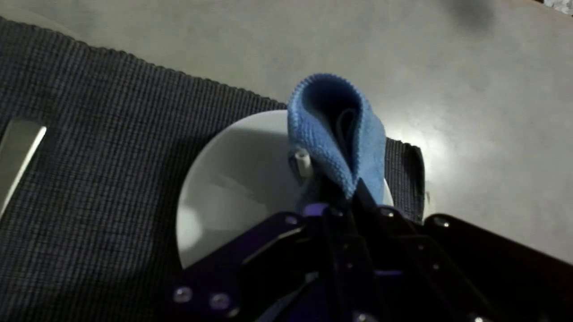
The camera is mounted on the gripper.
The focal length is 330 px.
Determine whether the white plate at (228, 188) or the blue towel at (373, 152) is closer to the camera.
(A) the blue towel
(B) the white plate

(A) the blue towel

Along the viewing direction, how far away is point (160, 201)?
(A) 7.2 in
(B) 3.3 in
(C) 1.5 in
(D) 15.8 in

(A) 7.2 in

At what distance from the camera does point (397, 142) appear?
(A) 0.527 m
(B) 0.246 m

(B) 0.246 m

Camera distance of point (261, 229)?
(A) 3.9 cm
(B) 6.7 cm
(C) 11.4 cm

(C) 11.4 cm

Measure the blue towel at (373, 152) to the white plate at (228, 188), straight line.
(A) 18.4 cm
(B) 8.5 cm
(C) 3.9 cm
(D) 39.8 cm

(B) 8.5 cm

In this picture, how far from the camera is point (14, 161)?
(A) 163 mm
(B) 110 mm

(A) 163 mm

